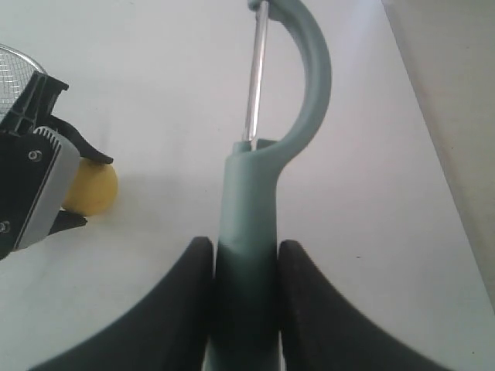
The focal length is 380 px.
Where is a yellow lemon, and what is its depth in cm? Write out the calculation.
Pixel: (91, 193)
Edges: (83, 215), (103, 165)
Apparent size = √((103 - 83)² + (215 - 165)²) = 54 px
Physical size ≈ 5.0 cm
Distance = focal length × physical size / apparent size = 380 × 5.0 / 54 = 35.2 cm
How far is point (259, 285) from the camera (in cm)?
10.5
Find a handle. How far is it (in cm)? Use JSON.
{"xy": [244, 332], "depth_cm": 10.1}
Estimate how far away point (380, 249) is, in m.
0.403
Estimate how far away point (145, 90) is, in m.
0.510
